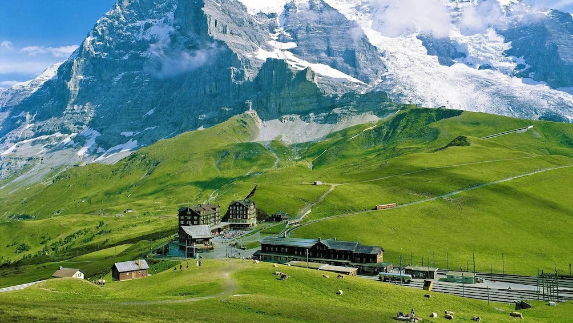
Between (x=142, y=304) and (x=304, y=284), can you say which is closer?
(x=142, y=304)

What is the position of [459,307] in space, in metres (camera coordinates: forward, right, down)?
(71.81, 26.82, 22.70)

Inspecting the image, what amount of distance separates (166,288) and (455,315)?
4424cm

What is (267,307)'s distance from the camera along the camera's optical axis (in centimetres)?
5791

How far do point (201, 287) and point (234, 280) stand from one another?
6663 millimetres

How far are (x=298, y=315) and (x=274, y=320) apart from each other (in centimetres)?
443

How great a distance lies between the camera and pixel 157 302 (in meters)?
59.0

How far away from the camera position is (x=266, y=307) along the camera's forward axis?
189 ft

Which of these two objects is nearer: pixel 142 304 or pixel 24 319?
pixel 24 319

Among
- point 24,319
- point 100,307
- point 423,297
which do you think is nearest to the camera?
point 24,319

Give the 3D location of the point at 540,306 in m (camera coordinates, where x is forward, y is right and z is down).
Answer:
(79.44, 43.59, 24.91)

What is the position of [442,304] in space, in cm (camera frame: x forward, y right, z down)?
(7181, 2416, 2225)

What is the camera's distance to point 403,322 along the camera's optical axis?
5553 cm

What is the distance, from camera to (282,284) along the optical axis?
75938 millimetres

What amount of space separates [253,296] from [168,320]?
65.5 feet

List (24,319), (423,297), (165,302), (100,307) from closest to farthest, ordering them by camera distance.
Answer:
(24,319)
(100,307)
(165,302)
(423,297)

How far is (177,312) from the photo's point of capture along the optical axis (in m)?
49.6

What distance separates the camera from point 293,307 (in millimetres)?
58656

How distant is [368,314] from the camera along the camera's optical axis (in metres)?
58.8

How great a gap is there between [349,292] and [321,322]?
72.4 ft

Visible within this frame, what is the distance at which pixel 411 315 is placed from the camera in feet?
188

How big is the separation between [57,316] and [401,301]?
4897 cm

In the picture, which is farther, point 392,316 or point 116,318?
point 392,316
